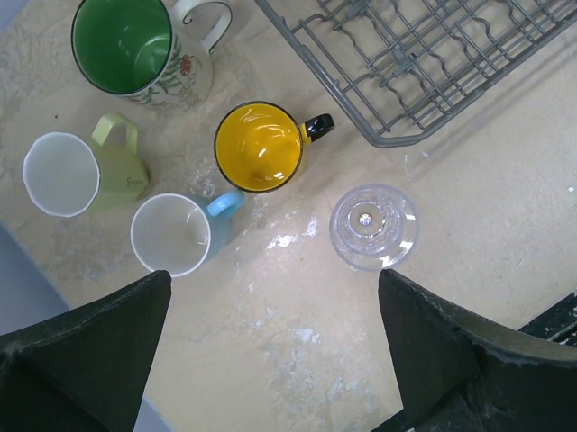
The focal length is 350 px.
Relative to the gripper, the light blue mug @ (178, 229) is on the left.
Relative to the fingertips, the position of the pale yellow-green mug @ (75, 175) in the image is higher.
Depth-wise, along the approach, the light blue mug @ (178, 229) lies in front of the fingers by 8 inches.
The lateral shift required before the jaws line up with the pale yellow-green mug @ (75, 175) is 9 inches to the left.
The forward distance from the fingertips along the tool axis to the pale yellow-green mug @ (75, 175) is 8 inches.
